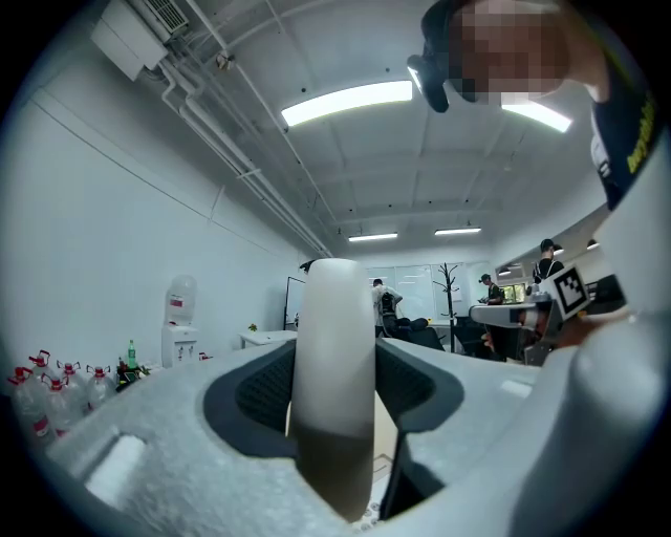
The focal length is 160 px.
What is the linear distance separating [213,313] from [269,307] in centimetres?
117.6

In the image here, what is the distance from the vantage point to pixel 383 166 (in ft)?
8.823

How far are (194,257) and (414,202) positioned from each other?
4718mm

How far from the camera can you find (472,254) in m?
4.139

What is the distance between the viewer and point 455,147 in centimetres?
209.9

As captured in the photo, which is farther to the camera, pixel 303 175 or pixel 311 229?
pixel 311 229

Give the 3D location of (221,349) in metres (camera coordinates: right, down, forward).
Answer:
(-1.519, 1.122, 1.694)

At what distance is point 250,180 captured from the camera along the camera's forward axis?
1830 millimetres

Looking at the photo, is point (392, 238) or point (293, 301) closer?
point (293, 301)

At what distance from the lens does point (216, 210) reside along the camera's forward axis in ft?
5.782

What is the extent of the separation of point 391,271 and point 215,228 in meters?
4.528

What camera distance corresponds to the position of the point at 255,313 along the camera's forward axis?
7.914ft

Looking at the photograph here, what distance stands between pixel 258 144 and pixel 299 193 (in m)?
1.261

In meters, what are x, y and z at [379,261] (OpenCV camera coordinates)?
(1.381, -0.130, 4.969)

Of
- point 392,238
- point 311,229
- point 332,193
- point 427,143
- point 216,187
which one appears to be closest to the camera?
point 216,187

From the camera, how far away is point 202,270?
5.178ft

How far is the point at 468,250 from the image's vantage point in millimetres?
4211

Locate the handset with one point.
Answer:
(333, 366)
